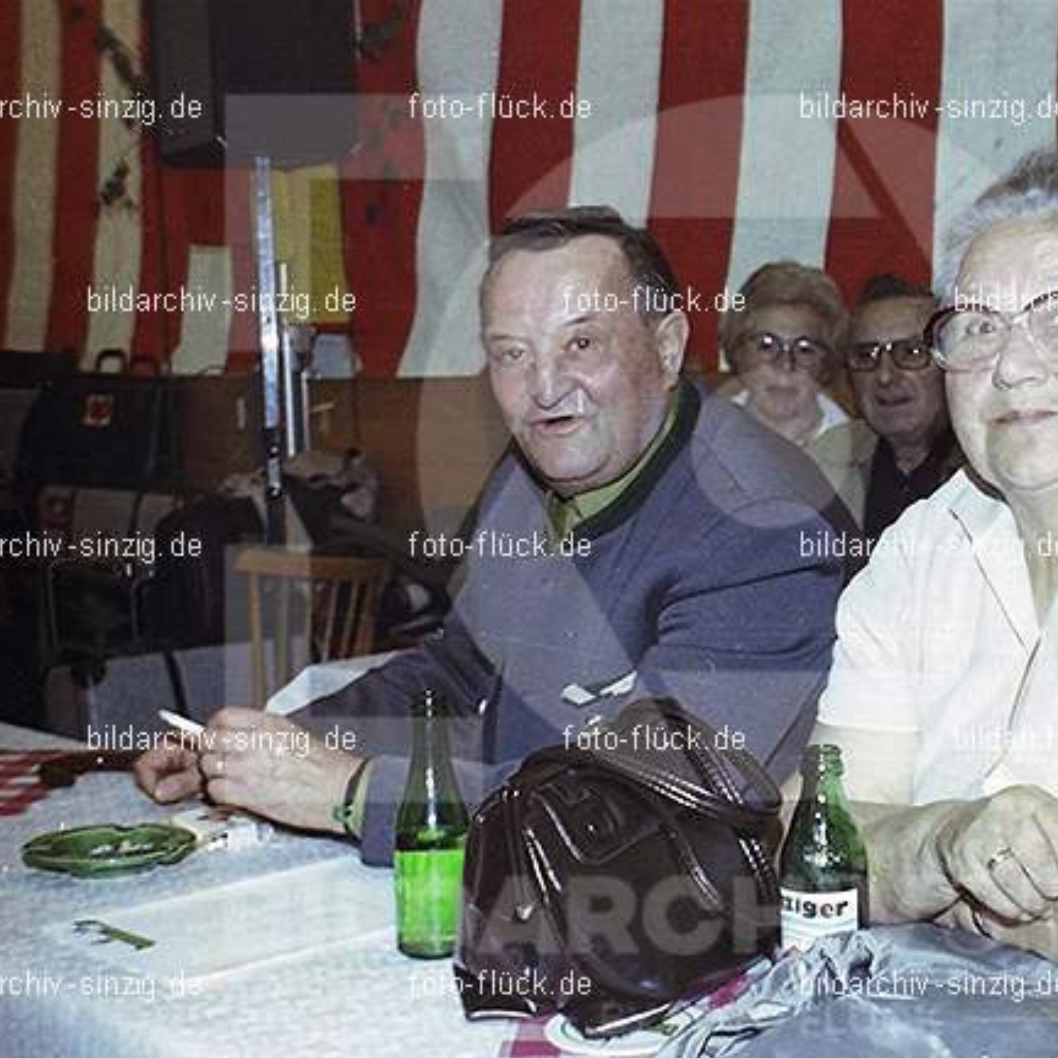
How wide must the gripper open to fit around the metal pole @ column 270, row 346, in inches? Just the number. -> 1.2
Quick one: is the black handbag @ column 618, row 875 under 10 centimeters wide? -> No.
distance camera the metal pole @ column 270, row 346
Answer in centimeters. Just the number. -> 374.4
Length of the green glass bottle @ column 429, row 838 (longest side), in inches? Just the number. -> 7.4
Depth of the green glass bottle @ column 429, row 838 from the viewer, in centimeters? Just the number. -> 165.8
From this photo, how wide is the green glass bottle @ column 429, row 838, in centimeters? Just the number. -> 4.9
